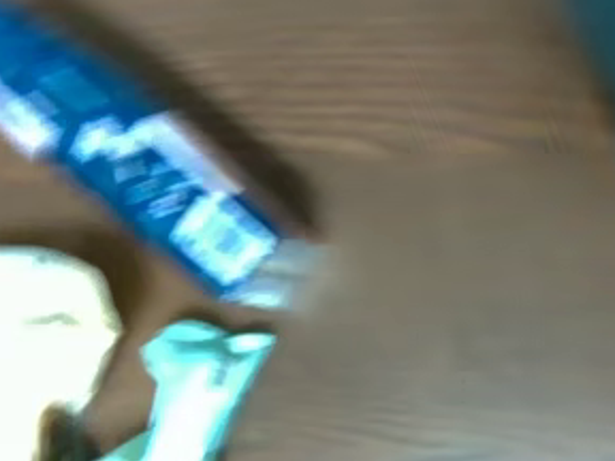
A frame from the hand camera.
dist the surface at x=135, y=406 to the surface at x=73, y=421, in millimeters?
About 42 millimeters.
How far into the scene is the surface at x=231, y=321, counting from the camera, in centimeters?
About 46.3 centimeters.
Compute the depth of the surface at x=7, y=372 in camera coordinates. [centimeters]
About 48.2 centimeters.
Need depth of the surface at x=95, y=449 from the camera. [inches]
About 18.9 inches.
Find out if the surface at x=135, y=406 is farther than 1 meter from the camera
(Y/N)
N.
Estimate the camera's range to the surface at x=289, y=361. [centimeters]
About 44.5 centimeters.
